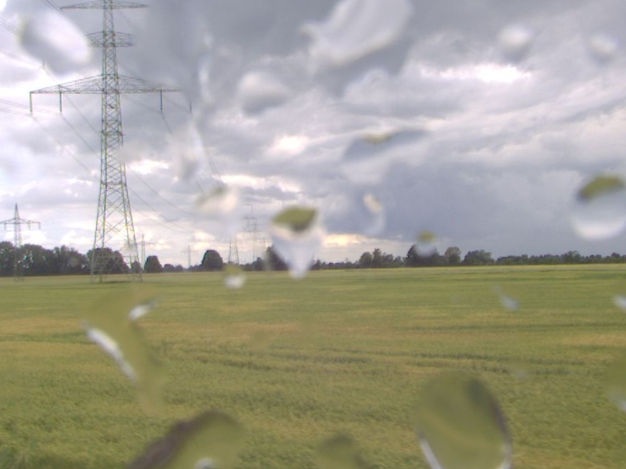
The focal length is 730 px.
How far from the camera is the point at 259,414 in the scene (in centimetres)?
1257

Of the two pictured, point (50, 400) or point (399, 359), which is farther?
point (399, 359)

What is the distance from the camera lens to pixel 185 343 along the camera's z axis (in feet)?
83.1

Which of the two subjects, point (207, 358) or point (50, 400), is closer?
point (50, 400)

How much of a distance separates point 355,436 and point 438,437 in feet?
3.98

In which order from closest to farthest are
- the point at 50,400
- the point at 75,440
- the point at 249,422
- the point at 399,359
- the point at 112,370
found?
the point at 75,440
the point at 249,422
the point at 50,400
the point at 112,370
the point at 399,359

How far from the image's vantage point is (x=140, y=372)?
58.9ft

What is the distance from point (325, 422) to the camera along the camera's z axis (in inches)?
462

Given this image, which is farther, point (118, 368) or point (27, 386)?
point (118, 368)

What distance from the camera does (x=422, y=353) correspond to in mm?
21101

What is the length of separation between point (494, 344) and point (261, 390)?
38.5 ft

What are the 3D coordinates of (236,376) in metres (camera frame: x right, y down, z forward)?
(-1.79, 3.22, 16.83)

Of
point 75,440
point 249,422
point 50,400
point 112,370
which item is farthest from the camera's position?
point 112,370

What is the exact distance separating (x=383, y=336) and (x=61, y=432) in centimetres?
1825

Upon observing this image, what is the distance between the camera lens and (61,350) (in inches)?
953

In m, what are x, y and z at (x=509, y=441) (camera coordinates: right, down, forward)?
(2.85, 2.89, 10.39)

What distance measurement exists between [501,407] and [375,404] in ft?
7.27

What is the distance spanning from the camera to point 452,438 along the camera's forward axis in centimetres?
1047

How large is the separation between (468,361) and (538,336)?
8.60m

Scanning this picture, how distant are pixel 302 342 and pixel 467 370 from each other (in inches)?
312

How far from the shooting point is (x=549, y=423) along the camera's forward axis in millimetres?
11310

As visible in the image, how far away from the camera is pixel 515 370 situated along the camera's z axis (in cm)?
1778

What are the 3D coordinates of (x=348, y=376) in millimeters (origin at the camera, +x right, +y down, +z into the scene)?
(851, 3275, 17130)
